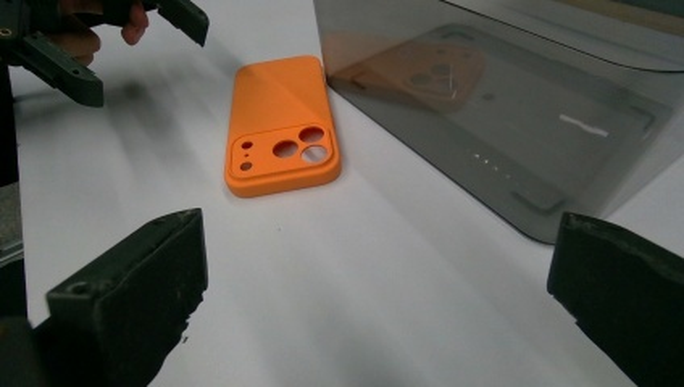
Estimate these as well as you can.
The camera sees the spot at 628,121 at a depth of 0.123 m.
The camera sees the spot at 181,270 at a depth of 0.073 m.
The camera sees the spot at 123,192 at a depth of 0.238 m.
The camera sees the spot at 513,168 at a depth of 0.172 m.
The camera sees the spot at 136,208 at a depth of 0.228 m.
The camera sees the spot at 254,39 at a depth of 0.370 m.
